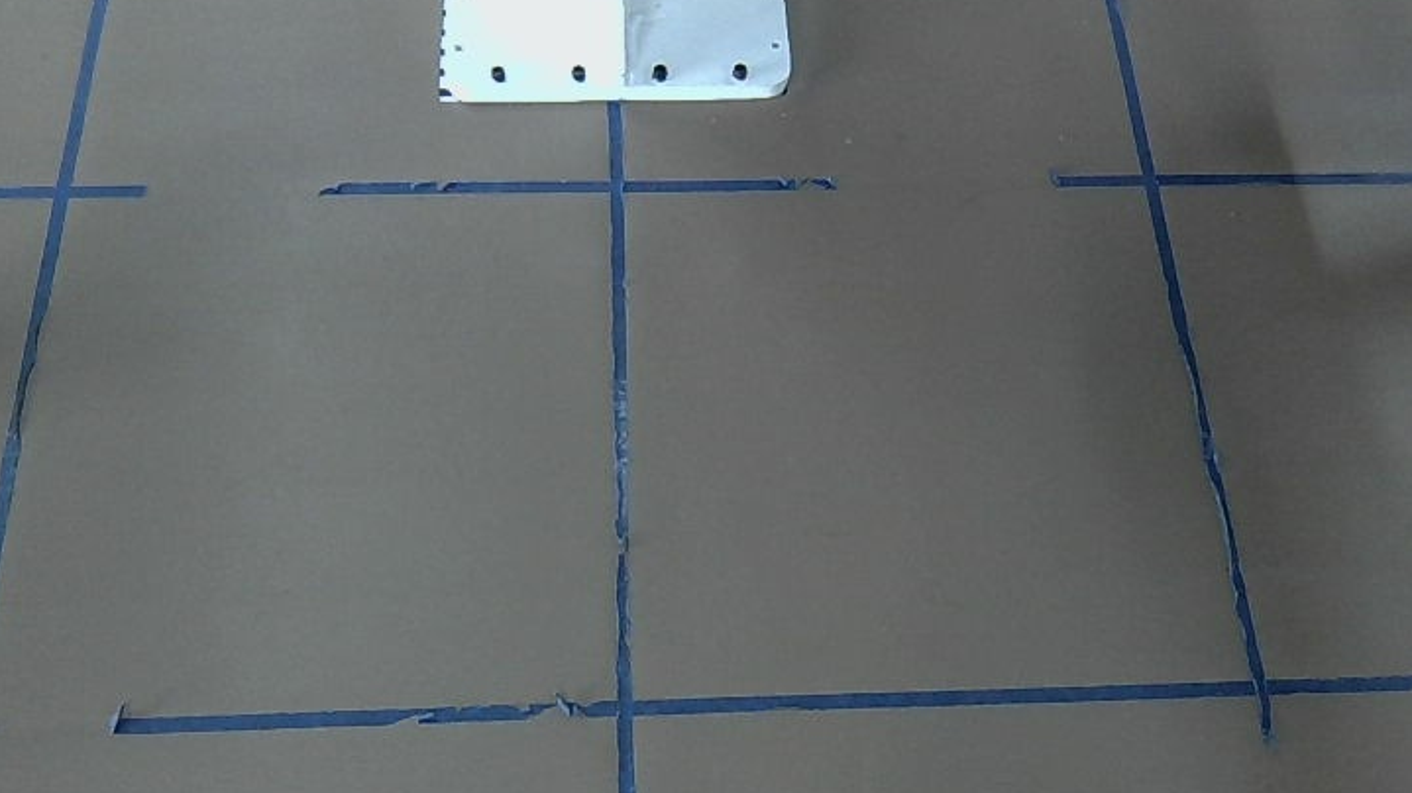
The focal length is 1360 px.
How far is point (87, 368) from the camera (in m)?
0.918
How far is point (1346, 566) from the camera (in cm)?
89.3
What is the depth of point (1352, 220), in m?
1.014
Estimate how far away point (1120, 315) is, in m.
0.970
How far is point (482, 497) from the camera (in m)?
0.888
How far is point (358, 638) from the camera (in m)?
0.845
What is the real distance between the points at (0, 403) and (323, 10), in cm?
39.2
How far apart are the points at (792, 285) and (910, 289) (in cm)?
8.4
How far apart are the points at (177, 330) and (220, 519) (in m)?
0.149
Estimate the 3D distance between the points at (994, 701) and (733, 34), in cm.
55.1
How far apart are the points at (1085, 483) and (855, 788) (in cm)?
26.5
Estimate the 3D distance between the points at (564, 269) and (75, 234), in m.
0.344
